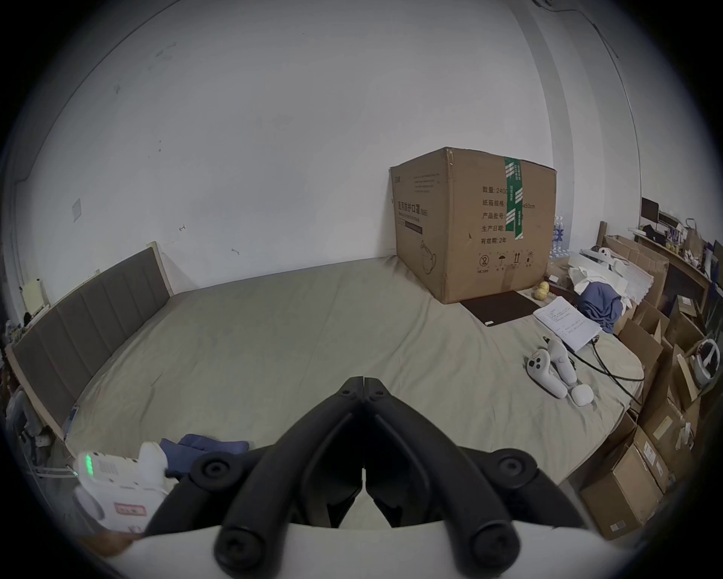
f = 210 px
Query: Need depth of the point at (224, 343) from the camera. Roughly is fine. Reply in plain English.
Result: The z-distance from the camera to the point at (224, 343) is 59 cm.
Query: Need depth of the point at (368, 311) from the camera. Roughly is fine. Reply in plain English.
Result: The z-distance from the camera to the point at (368, 311) is 69 cm.
Query: Need depth of the point at (539, 361) from the camera. Roughly is fine. Reply in plain English.
Result: The z-distance from the camera to the point at (539, 361) is 35 cm.
Query: Need depth of the point at (227, 402) from the camera. Roughly is fine. Reply in plain English.
Result: The z-distance from the camera to the point at (227, 402) is 38 cm.
